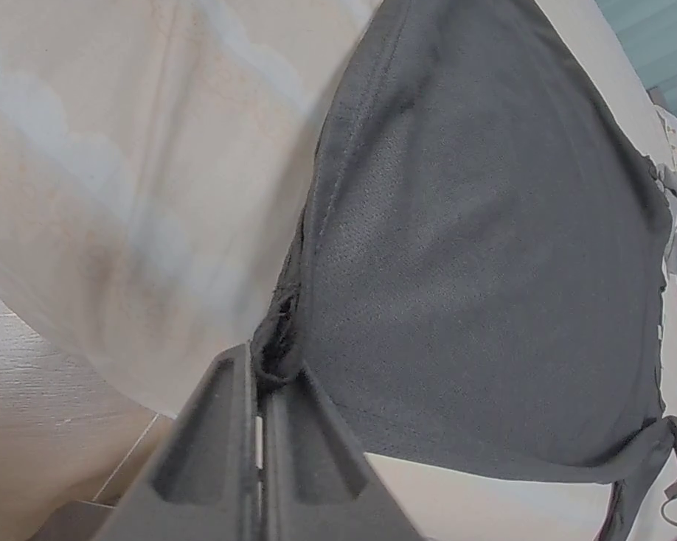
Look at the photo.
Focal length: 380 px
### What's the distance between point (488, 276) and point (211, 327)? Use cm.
about 14.4 cm

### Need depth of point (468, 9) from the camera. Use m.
about 0.235 m

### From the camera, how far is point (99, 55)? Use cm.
about 8.9 cm

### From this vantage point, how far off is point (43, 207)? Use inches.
about 3.5 in

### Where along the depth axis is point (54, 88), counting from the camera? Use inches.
about 3.2 in

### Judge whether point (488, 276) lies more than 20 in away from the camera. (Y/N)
N

